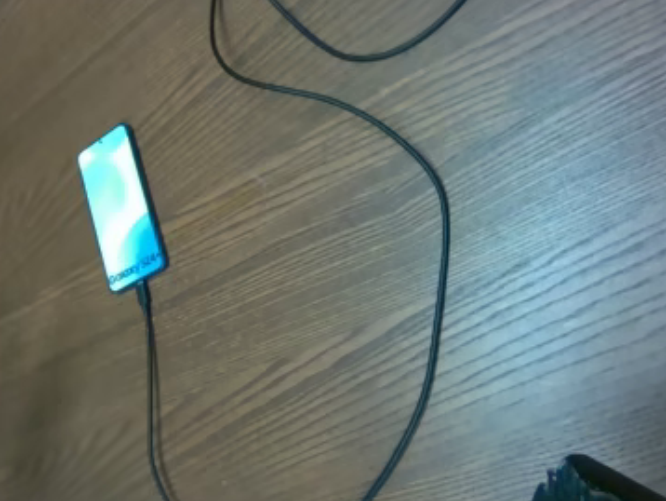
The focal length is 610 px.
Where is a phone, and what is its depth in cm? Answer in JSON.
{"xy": [123, 218], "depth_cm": 59.6}
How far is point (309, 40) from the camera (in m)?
0.506
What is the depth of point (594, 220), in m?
0.387
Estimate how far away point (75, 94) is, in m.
0.657
